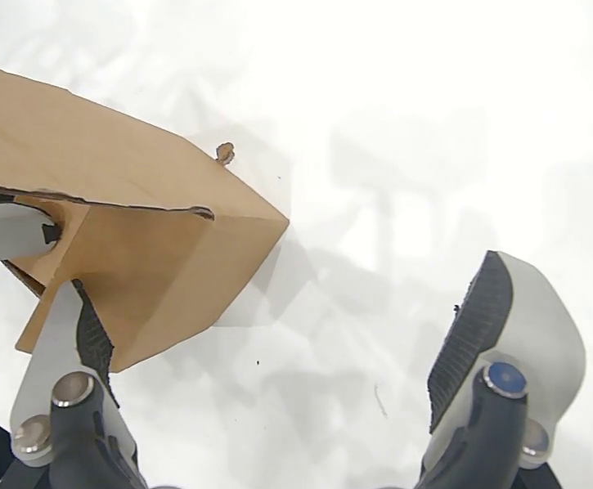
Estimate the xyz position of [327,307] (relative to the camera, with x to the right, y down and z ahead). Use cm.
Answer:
(1.6, 3.5, 20.7)

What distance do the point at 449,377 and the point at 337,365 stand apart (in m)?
0.125

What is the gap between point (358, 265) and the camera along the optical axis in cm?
20.0

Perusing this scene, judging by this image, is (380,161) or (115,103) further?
(115,103)

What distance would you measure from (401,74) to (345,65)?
0.028 meters

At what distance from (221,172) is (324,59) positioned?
0.256ft

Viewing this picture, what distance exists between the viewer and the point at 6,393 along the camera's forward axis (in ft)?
0.945

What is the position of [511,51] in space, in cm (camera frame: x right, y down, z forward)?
(9.6, -8.5, 17.1)

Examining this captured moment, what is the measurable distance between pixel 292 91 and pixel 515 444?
7.14 inches

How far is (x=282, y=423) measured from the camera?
0.219 m

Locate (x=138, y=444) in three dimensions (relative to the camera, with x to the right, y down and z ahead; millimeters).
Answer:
(-100, 128, 252)

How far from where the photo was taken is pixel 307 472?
0.216 meters

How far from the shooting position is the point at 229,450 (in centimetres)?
23.1

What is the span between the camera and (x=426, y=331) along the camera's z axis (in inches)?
7.53

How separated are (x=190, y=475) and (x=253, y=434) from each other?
5.3 cm

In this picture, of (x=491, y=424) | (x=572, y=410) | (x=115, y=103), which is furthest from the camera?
(x=115, y=103)

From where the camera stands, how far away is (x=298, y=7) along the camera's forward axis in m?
0.200

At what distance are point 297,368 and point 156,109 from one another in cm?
16.8

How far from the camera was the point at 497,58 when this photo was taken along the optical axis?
0.568 ft

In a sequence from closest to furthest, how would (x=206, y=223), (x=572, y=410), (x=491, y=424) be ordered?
(x=491, y=424) → (x=206, y=223) → (x=572, y=410)

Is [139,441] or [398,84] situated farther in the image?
[139,441]

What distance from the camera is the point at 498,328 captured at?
85mm
